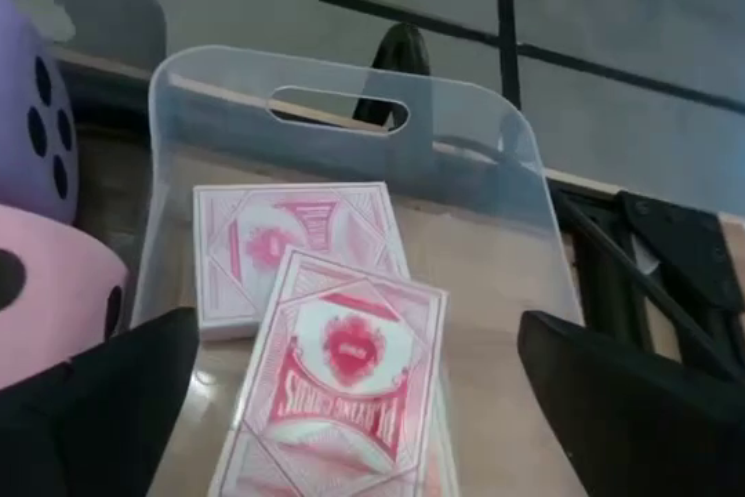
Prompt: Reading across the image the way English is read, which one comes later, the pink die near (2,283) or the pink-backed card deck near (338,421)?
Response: the pink-backed card deck

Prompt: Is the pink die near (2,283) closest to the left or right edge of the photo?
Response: left

